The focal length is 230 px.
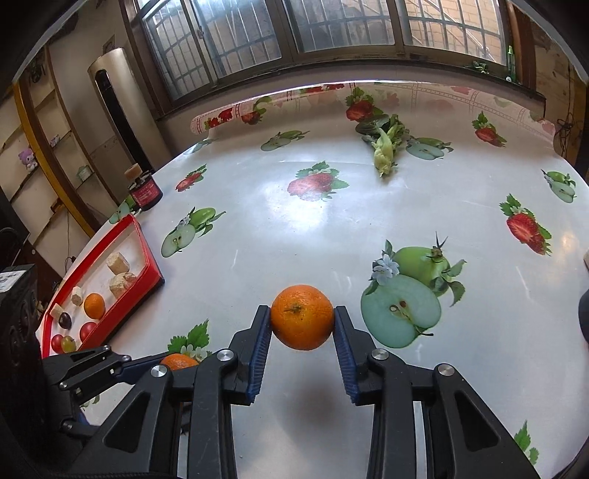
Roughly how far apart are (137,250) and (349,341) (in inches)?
12.90

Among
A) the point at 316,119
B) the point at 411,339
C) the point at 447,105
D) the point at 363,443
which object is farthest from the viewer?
the point at 316,119

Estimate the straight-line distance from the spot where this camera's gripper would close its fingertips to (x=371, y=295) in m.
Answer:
0.061

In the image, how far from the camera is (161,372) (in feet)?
0.209

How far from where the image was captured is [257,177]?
31.7 cm

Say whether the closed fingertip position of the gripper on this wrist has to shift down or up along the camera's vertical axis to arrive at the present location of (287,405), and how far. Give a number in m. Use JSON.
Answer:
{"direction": "down", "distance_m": 0.061}

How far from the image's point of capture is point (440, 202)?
8.00 inches

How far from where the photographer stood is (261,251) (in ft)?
0.706

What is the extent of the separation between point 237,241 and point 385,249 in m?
0.148

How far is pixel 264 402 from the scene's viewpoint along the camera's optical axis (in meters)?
0.126

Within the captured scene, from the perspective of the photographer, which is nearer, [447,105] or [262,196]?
[262,196]

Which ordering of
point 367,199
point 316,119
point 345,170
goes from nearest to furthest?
point 367,199 → point 345,170 → point 316,119

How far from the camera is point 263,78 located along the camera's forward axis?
102.1 centimetres

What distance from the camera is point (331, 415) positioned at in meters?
0.112

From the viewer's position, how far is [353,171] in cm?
27.1

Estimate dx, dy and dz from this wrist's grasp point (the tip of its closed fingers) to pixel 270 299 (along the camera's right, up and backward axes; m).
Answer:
(-0.025, 0.000, -0.049)

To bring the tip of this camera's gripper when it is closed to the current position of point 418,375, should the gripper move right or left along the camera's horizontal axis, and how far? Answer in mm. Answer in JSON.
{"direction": "right", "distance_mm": 42}

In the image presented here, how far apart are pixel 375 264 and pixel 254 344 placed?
123 mm

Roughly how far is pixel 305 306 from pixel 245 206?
0.648ft

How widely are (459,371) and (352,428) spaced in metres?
0.078

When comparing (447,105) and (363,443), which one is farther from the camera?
(447,105)

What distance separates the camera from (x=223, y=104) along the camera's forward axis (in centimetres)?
125.9

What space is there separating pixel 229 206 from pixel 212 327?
16.7 centimetres

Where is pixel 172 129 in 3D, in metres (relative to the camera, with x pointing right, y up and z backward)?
(-1.159, 1.118, -1.582)

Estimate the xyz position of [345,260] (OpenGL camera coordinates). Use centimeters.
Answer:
(3.7, -0.6, -18.6)

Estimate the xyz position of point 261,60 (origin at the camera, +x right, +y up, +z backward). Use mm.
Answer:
(-259, 1293, -1095)

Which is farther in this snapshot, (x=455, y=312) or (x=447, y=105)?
(x=447, y=105)
